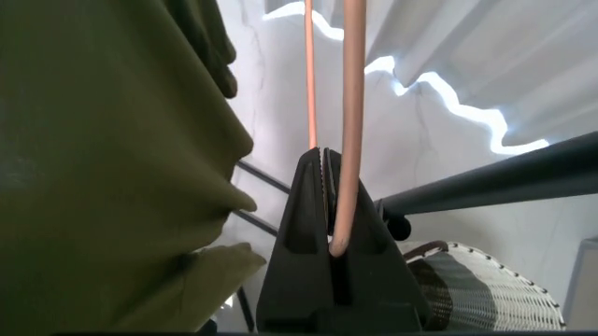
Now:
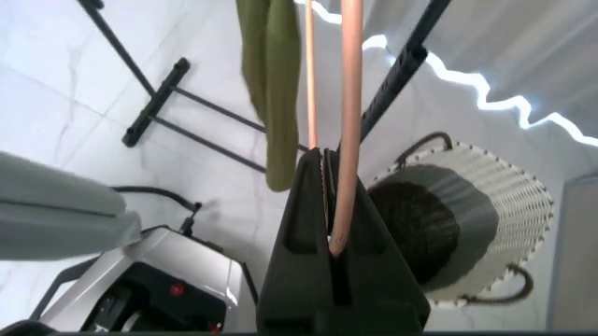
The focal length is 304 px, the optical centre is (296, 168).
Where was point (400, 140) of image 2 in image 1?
[398, 184]
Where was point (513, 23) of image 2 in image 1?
[544, 68]
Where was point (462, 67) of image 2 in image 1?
[477, 103]
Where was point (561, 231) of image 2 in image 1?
[569, 299]
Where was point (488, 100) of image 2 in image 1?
[504, 143]
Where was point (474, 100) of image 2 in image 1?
[487, 141]
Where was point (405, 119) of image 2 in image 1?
[406, 159]
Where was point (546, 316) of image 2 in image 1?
out of view
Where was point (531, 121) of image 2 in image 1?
hidden
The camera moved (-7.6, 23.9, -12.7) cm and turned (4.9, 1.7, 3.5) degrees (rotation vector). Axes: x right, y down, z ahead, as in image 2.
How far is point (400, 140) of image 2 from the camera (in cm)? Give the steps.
In image 1: (398, 184)
Lens distortion: small
With the camera's turn undone = (398, 184) rotated by (-4.9, -1.7, -3.5) degrees = (390, 204)
Shift in y = 204 - 140 = 64 px
Pixels from centre = 204 - 168 = 36 px
Depth = (focal length × move down - pixels from centre × move ahead) / shift = (304 × 23.9 - 36 × (-12.7)) / 64 = (7265.6 - (-457.2)) / 64 = 7722.8 / 64 = 120.7 cm
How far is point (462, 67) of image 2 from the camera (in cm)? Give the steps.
In image 1: (477, 103)
Lens distortion: small
With the camera's turn undone = (477, 103) rotated by (-4.9, -1.7, -3.5) degrees = (459, 120)
Shift in y = 120 - 67 = 53 px
Pixels from centre = 120 - 168 = -48 px
Depth = (focal length × move down - pixels from centre × move ahead) / shift = (304 × 23.9 - (-48) × (-12.7)) / 53 = (7265.6 - 609.6) / 53 = 6656 / 53 = 125.6 cm
